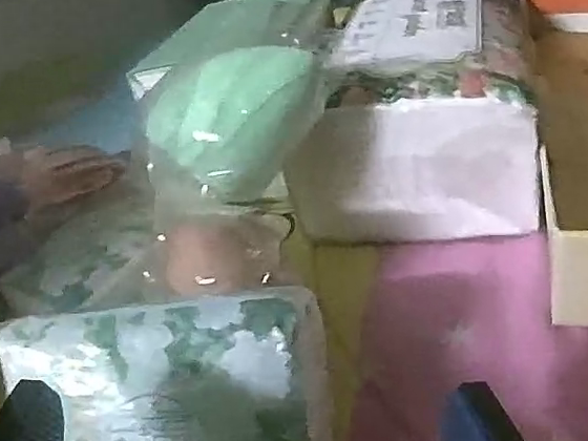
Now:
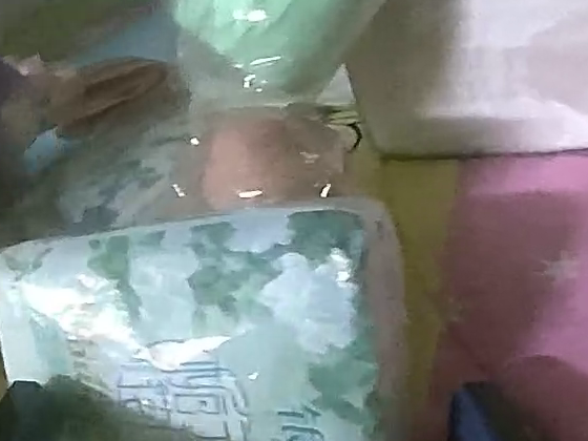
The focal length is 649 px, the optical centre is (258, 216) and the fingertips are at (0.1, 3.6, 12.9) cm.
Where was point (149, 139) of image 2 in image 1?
[116, 226]
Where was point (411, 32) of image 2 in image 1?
[337, 144]
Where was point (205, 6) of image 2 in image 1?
[172, 131]
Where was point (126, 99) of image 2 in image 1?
[93, 189]
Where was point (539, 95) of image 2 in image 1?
[443, 193]
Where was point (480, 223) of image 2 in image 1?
[392, 299]
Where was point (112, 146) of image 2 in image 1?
[84, 230]
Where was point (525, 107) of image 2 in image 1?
[432, 203]
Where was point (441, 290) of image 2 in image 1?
[359, 353]
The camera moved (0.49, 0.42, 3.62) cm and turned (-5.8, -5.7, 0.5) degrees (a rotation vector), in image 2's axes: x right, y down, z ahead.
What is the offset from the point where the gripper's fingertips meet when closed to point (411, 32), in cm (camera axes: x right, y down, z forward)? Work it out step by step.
Same point in image 1: (337, 144)
Lens distortion: too large to triangulate
Depth: about 16.2 cm
Right of the camera: about 4.0 cm
Down from the camera: about -4.8 cm
Offset = (right, down, depth) - fingertips = (4.0, -4.8, 16.2) - (0.1, 3.6, 12.9) = (3.9, -8.4, 3.3) cm
Between the fingers? no
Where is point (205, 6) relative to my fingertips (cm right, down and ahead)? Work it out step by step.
Same point in image 1: (172, 131)
Lens distortion: too large to triangulate
Depth: about 14.0 cm
Right of the camera: about -1.2 cm
Down from the camera: about -4.7 cm
Offset = (right, down, depth) - fingertips = (-1.2, -4.7, 14.0) - (0.1, 3.6, 12.9) = (-1.3, -8.3, 1.1) cm
Between the fingers? no
